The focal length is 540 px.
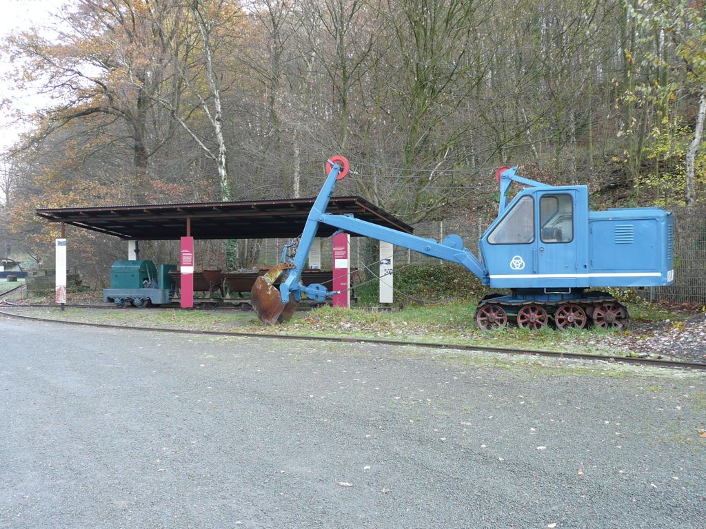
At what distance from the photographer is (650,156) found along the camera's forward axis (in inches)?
680

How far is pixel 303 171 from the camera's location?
82.9ft

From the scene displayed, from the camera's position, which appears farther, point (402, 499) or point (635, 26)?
point (635, 26)

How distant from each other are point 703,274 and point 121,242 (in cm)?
2664

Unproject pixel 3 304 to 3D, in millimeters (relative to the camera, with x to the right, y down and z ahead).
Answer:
(-15576, 1795, 24078)

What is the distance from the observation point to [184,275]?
61.8ft

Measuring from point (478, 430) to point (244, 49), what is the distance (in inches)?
1025

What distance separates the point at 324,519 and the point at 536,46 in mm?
20140

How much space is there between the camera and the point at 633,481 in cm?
411

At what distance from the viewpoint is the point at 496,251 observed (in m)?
11.4

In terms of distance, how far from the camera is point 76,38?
2473 cm

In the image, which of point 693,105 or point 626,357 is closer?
point 626,357

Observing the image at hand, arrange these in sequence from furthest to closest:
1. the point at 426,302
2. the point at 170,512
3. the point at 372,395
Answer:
the point at 426,302 > the point at 372,395 > the point at 170,512

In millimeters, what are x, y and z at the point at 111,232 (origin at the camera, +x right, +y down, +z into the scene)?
(-10199, -1353, 22828)

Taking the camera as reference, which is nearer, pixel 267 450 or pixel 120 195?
pixel 267 450

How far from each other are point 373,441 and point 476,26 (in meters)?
17.5

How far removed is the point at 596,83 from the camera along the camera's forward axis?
20984mm

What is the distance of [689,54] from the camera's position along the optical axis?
997 centimetres

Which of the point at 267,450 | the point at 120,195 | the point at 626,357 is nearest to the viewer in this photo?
the point at 267,450

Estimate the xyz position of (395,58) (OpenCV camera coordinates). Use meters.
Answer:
(1.57, -7.63, 19.98)

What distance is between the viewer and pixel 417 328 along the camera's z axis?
13.0 m

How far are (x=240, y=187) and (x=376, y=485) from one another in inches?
1093

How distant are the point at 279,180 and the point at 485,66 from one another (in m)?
13.4
